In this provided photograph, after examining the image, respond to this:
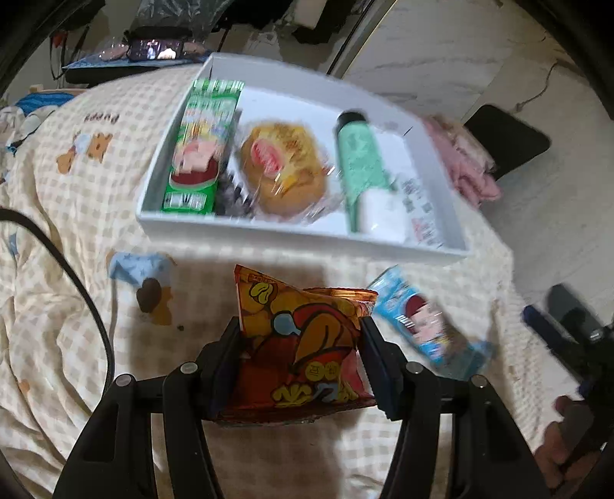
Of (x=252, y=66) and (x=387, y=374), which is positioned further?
(x=252, y=66)

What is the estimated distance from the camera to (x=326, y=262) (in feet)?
0.54

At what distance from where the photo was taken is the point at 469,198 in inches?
22.46

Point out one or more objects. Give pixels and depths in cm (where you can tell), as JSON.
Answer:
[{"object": "white tray", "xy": [292, 236], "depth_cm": 13.6}, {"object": "checked bedspread", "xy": [69, 215]}, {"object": "wrapped round pastry", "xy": [284, 169], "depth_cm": 13.2}, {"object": "blue candy pack", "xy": [426, 326], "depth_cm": 15.6}, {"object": "green carton", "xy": [200, 154], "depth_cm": 12.4}, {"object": "green bottle", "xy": [359, 161], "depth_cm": 18.8}]

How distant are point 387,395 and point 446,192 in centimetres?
22.6

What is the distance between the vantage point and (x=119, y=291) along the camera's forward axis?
112 millimetres

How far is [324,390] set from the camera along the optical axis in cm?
9.0

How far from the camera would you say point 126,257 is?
121mm

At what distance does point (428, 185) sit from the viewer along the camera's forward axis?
0.24m

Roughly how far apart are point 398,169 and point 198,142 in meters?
0.21

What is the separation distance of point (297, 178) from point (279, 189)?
1.3 centimetres

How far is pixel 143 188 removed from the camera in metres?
0.10

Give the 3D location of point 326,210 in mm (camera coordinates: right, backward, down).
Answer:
(19, -169, -37)

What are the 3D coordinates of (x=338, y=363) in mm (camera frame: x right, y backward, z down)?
(16, -95, 44)

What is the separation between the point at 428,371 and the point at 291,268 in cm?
10.2

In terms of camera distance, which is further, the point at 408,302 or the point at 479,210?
the point at 479,210

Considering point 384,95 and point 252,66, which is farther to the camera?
point 384,95

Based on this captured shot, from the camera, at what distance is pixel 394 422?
0.443 feet
